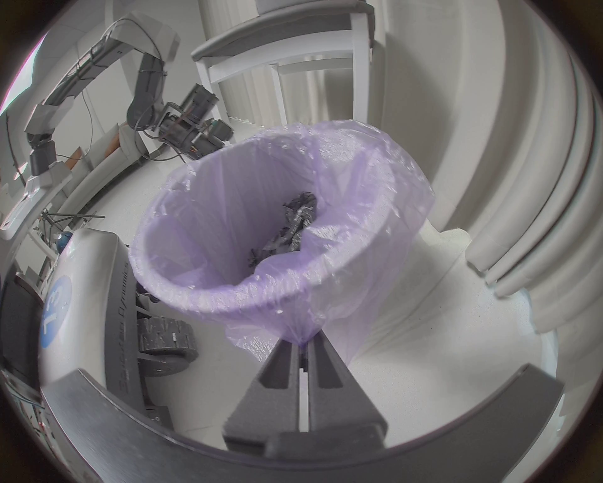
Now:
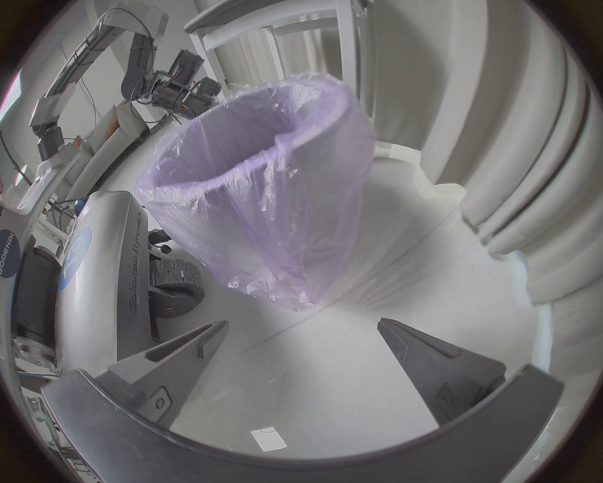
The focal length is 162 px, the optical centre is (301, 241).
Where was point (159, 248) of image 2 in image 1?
[148, 297]
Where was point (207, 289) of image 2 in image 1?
[202, 348]
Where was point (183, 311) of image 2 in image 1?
[175, 371]
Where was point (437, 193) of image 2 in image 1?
[440, 239]
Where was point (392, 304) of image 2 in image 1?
[404, 363]
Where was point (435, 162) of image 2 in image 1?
[441, 211]
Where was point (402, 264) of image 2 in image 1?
[413, 320]
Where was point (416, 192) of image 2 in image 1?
[421, 240]
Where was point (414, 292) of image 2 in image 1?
[425, 348]
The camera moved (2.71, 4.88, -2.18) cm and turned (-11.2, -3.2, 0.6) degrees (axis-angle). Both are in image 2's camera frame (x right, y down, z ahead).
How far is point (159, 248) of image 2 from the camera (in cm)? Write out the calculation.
Match in image 1: (148, 297)
Lens distortion: too large to triangulate
Estimated depth ≈ 30.5 cm
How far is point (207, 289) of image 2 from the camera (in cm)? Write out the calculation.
Match in image 1: (202, 348)
Lens distortion: too large to triangulate
Estimated depth ≈ 31.6 cm
